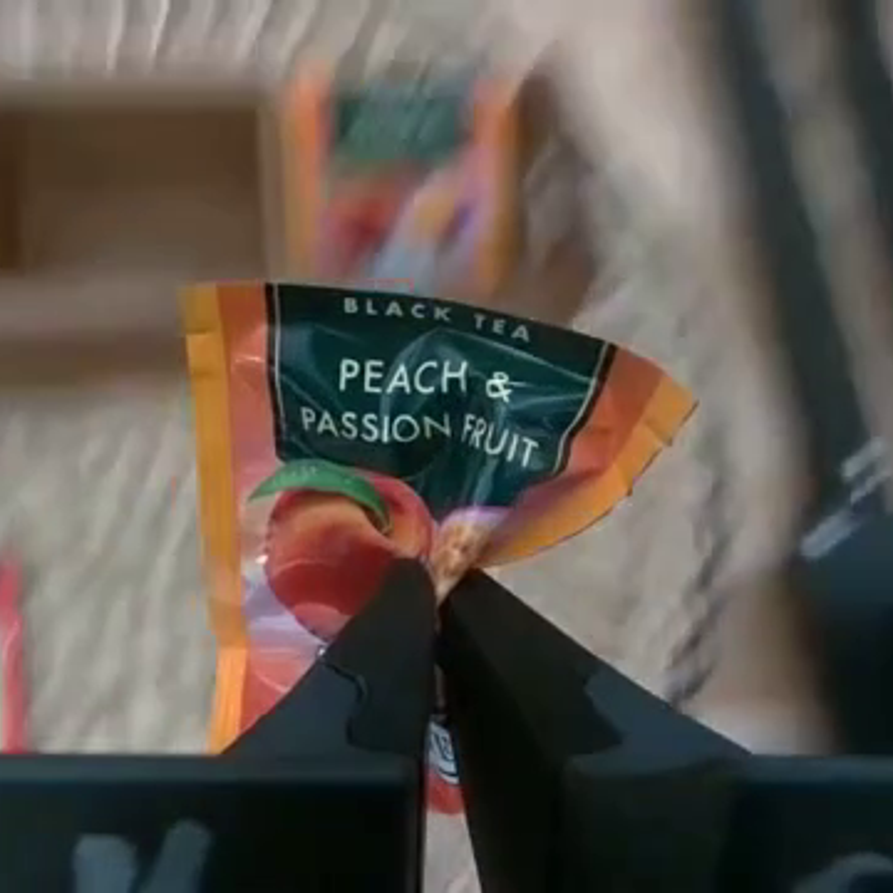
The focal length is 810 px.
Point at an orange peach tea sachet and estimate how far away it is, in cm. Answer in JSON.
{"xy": [430, 430], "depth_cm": 10.8}
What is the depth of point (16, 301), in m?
0.200
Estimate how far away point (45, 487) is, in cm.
23.9
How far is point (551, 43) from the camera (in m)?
0.317
